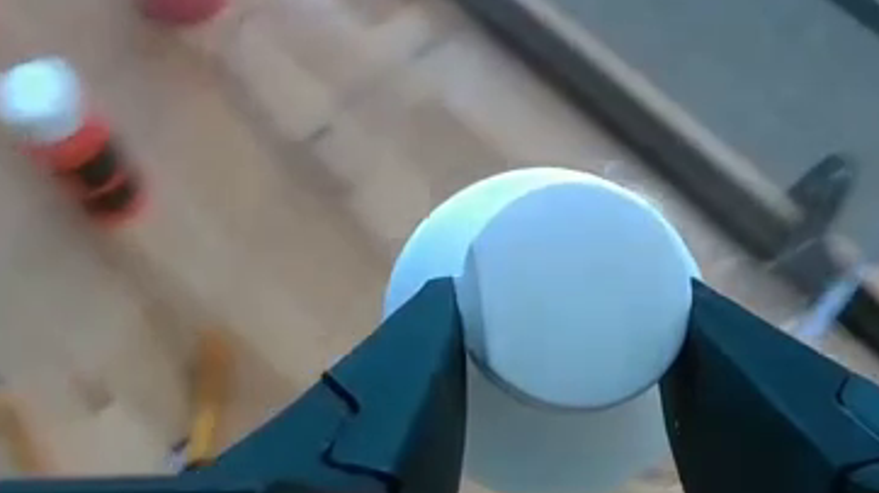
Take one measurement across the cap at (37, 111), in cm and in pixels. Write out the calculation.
True size ~ 3.3 cm
Edges: (28, 61), (44, 142)
Size in the image = sqrt((44 - 28)**2 + (142 - 61)**2) = 83 px
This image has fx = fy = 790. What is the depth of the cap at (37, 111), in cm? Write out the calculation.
Depth = focal length * true size / size in the image = 790 * 3.3 / 83 = 31.4 cm
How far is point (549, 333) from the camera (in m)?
0.094
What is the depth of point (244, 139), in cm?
42.0
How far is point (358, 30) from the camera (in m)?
0.458
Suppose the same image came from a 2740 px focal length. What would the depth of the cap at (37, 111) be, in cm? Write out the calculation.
Depth = focal length * true size / size in the image = 2740 * 3.3 / 83 = 108.9 cm
